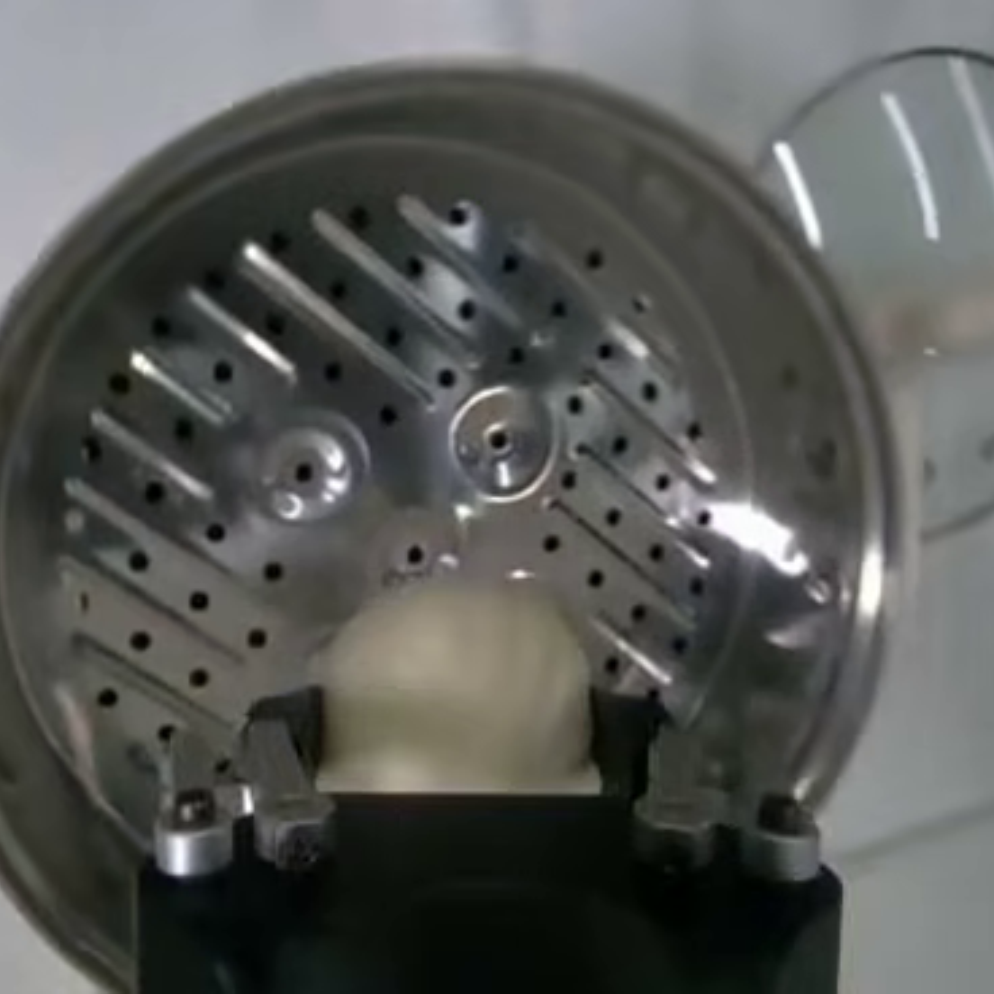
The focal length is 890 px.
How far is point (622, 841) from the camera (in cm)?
15.3
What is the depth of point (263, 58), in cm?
41.3
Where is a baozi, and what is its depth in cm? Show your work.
Position in the image: (452, 690)
Endpoints: (322, 684), (590, 684)
Apparent size = 590 - 322 = 268 px
Physical size ≈ 6.9 cm
Depth = focal length × physical size / apparent size = 890 × 6.9 / 268 = 22.9 cm
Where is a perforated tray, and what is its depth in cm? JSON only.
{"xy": [355, 460], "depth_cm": 30.3}
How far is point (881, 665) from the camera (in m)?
0.288
